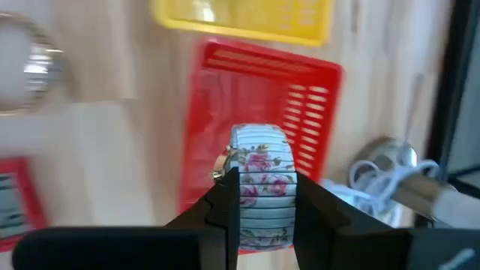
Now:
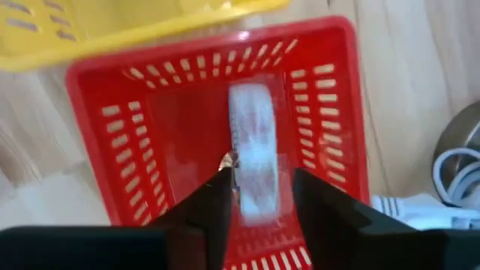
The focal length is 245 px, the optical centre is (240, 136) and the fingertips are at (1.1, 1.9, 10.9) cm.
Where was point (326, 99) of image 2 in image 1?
[315, 107]
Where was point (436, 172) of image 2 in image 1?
[352, 171]
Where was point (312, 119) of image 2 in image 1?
[299, 118]
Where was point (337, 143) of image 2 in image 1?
[312, 139]
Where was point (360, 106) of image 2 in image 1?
[335, 118]
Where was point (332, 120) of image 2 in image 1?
[315, 121]
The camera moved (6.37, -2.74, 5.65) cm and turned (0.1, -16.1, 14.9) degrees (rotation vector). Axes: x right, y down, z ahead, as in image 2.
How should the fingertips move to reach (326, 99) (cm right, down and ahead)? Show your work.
Same point in image 1: (315, 107)
Lens distortion: small
With the camera's turn undone = (315, 107) rotated by (-0.1, 16.1, -14.9) degrees = (387, 73)
Parallax in x = 387 - 326 = 61 px
Pixels from centre = 387 - 240 = 147 px
Depth = (focal length × move right - pixels from centre × move ahead) / parallax = (245 × 6.37 - 147 × 5.65) / 61 = (1560.65 - 830.55) / 61 = 730.1 / 61 = 12.0 cm
Right of the camera = (x - centre x) × depth / focal length = (326 - 240) × 12.0 / 245 = 4.2 cm
Down from the camera = (y - centre y) × depth / focal length = (99 - 136) × 12.0 / 245 = -1.8 cm
Offset = (right, down, depth) - fingertips = (4.2, -1.8, 12.0) - (1.1, 1.9, 10.9) = (3.1, -3.7, 1.1) cm
Would closing now pinch that exact spot? no
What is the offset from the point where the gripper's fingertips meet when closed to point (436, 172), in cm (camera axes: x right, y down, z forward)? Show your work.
Same point in image 1: (352, 171)
Lens distortion: small
With the camera's turn undone = (352, 171) rotated by (-0.1, 16.1, -14.9) degrees = (457, 132)
Parallax in y = 132 - 172 = -40 px
Pixels from centre = 132 - 136 = -4 px
Depth = (focal length × move down - pixels from centre × move ahead) / parallax = (245 × (-2.74) - (-4) × 5.65) / (-40) = (-671.3 - (-22.6)) / (-40) = -648.7 / (-40) = 16.2 cm
Right of the camera ≈ 13.2 cm
Down from the camera ≈ 2.4 cm
Offset = (right, down, depth) - fingertips = (13.2, 2.4, 16.2) - (1.1, 1.9, 10.9) = (12.1, 0.5, 5.3) cm
Would closing now pinch that exact spot? no
